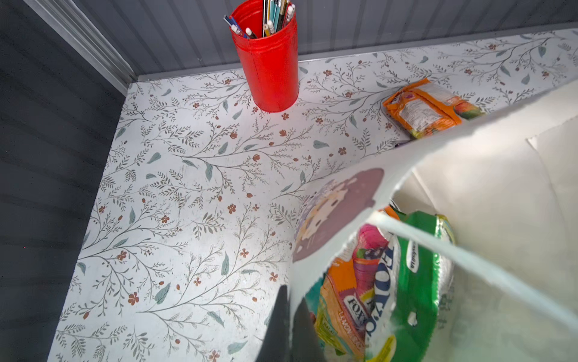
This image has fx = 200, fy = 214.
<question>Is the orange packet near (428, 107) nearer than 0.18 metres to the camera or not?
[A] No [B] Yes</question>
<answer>[A] No</answer>
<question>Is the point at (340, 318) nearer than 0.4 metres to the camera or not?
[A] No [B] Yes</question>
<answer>[B] Yes</answer>
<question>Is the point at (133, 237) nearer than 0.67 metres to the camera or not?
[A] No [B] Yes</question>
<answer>[B] Yes</answer>
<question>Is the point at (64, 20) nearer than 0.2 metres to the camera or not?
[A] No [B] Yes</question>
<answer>[A] No</answer>
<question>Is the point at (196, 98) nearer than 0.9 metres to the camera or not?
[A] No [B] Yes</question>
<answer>[B] Yes</answer>
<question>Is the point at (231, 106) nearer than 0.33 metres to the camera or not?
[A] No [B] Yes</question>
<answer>[A] No</answer>
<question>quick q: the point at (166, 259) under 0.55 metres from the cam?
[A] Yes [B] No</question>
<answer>[A] Yes</answer>
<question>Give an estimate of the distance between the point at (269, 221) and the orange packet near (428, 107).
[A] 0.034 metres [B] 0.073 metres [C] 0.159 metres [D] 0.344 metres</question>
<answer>[D] 0.344 metres</answer>
